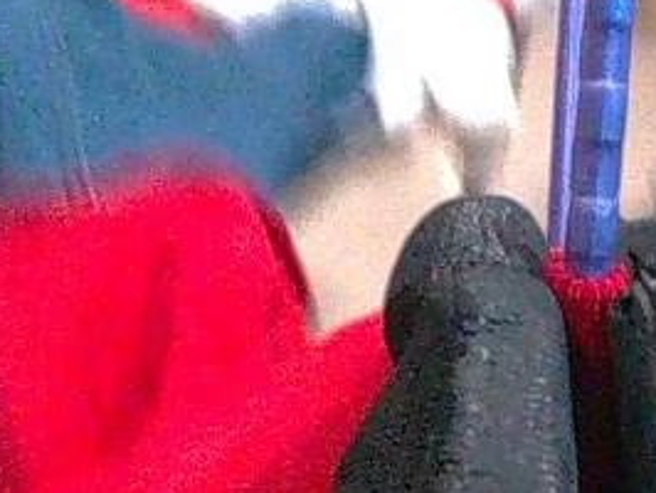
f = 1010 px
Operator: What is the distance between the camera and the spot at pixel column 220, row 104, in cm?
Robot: 48.3 centimeters
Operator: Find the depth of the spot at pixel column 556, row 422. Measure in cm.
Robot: 6.5 centimeters
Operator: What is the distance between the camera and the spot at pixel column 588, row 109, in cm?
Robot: 8.3 centimeters
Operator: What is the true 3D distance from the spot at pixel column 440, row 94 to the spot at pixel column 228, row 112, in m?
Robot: 0.243 meters
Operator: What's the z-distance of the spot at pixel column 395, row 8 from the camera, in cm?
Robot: 64.2 centimeters
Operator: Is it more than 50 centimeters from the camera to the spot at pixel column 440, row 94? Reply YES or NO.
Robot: YES
